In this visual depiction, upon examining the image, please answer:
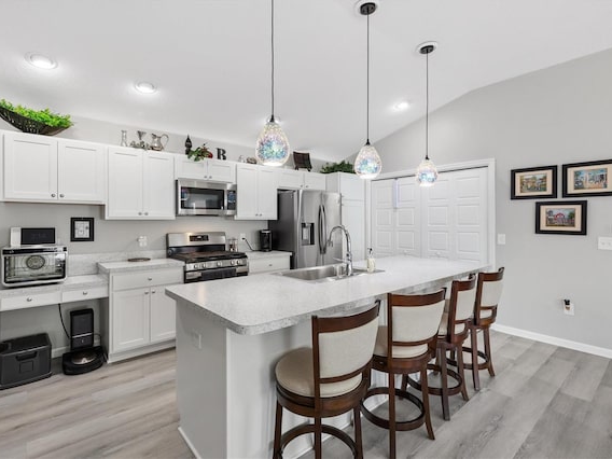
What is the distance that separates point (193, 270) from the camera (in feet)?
11.5

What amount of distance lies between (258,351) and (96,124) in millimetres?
3220

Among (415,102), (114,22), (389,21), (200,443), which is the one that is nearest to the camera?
(200,443)

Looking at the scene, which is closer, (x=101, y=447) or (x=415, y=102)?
(x=101, y=447)

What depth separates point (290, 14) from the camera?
2703 mm

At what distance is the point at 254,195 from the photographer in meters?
4.34

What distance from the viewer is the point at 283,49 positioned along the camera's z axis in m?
3.06

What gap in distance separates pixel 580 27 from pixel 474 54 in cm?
86

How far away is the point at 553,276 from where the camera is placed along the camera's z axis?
146 inches

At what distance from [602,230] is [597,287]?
60 centimetres

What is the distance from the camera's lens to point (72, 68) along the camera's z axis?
108 inches

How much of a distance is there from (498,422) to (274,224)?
3.41 meters

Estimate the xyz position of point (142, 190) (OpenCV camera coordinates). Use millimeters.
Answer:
(-1779, -428, 3448)

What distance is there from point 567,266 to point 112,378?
4734mm

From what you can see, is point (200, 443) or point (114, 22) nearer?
point (200, 443)

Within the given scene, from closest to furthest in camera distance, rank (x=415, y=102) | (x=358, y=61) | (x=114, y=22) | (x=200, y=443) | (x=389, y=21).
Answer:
(x=200, y=443) < (x=114, y=22) < (x=389, y=21) < (x=358, y=61) < (x=415, y=102)

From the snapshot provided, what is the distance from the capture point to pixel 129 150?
336 centimetres

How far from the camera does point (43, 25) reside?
235 cm

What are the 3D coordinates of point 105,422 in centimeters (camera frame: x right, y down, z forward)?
(-138, 132, 216)

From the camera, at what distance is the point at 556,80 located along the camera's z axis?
143 inches

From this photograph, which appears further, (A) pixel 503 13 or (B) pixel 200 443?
(A) pixel 503 13

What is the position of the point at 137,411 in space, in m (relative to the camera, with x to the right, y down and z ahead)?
(-1.23, 1.32, 2.30)

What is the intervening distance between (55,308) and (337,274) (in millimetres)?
2871
